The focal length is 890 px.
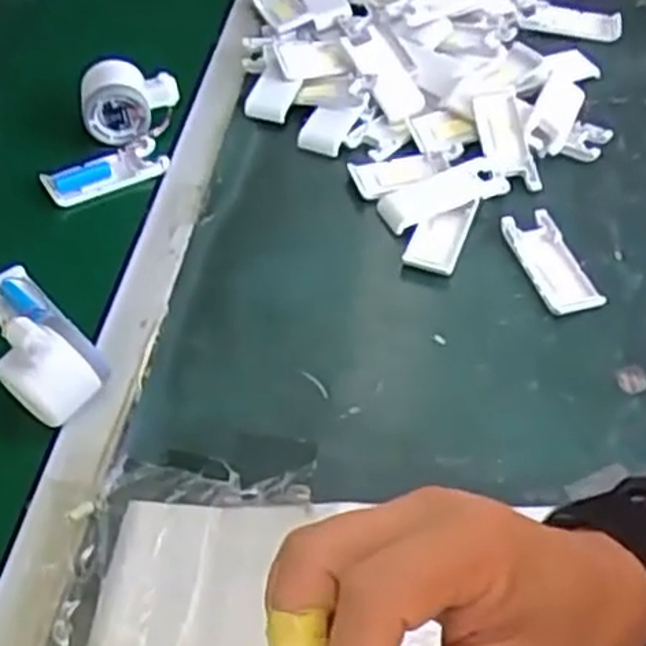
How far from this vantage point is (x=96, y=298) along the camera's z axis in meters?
0.878

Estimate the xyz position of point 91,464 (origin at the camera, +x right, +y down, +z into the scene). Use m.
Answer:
(-0.152, 0.093, 0.576)

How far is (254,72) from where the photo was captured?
2.792ft

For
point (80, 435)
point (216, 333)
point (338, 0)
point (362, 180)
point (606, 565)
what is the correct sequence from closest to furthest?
point (606, 565) → point (80, 435) → point (216, 333) → point (362, 180) → point (338, 0)

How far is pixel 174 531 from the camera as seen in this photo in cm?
53.7

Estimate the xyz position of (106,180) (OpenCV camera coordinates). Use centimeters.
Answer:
(-18.3, -12.1, 74.9)

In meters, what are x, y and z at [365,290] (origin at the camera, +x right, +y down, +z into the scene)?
(0.032, -0.025, 0.691)

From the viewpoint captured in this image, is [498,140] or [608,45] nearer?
[498,140]

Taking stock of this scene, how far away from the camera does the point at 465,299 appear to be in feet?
2.261

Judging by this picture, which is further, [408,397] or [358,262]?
[358,262]

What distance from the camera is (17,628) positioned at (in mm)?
497

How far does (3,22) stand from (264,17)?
29.9cm

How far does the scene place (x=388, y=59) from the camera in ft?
2.725

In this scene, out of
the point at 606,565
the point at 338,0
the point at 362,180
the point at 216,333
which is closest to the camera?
the point at 606,565

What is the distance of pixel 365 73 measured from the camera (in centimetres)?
81.7

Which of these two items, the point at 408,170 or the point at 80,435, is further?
the point at 408,170

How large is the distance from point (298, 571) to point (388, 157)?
1.889ft

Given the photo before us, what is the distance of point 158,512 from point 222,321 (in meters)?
0.167

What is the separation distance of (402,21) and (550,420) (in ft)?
1.431

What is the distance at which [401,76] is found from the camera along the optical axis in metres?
0.826

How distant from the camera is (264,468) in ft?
1.906

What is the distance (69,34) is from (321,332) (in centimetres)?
56.4

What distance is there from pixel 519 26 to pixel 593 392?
43.0 cm
